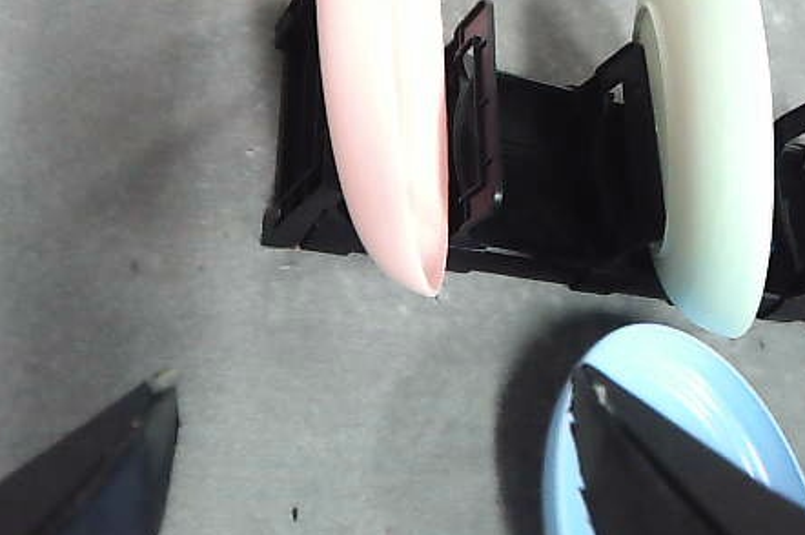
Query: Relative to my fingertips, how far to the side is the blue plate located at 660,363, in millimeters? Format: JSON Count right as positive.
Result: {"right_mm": 142}
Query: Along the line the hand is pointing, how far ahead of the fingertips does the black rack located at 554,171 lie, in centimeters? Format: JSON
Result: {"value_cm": 32.2}
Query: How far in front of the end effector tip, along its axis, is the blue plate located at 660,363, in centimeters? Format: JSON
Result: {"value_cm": 25.8}
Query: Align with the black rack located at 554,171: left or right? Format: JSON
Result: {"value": "right"}
